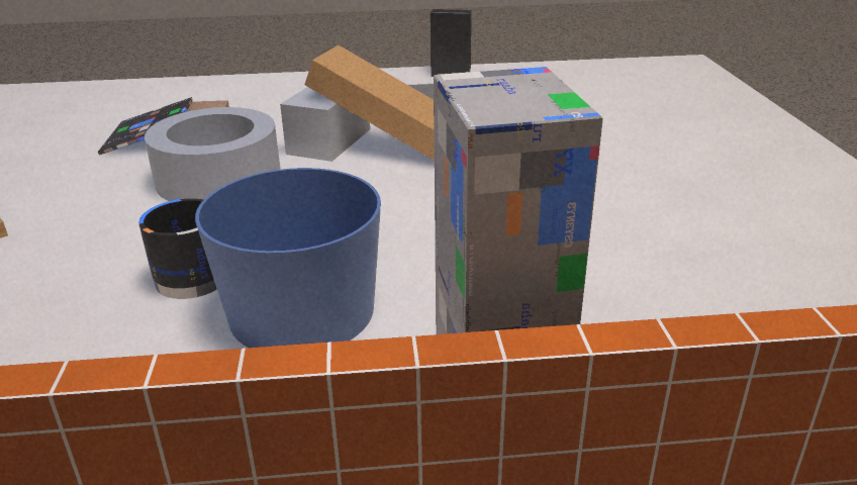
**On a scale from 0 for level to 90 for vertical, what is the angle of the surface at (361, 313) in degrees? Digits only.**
84

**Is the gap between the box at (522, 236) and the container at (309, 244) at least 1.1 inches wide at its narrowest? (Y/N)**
Y

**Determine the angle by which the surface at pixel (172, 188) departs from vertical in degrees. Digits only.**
0

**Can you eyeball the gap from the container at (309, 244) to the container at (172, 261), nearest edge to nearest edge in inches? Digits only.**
0.6

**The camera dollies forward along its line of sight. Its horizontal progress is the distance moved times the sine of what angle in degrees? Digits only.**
60

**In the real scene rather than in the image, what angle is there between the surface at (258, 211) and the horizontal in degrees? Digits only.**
84

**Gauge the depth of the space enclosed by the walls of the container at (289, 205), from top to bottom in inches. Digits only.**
2.9

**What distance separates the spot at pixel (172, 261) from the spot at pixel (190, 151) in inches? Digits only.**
6.0

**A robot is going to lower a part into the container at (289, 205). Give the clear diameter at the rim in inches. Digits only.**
4.3

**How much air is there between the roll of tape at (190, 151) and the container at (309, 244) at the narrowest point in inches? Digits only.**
5.0

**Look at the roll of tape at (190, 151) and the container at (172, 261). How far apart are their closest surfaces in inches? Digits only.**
3.5

